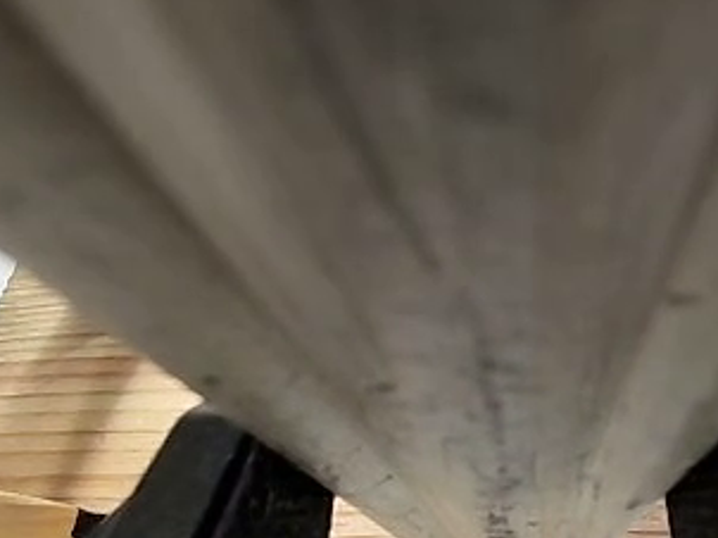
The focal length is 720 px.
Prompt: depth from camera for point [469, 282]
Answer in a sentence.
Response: The distance between the lens and point [469, 282] is 0.047 meters.

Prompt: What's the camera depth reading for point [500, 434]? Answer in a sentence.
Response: Measured from the camera, point [500, 434] is 0.062 meters away.

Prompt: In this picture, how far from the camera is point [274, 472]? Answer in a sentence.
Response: Point [274, 472] has a depth from the camera of 0.072 meters.

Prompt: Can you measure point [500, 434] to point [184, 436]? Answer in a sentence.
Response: The Euclidean distance from point [500, 434] to point [184, 436] measures 0.032 meters.

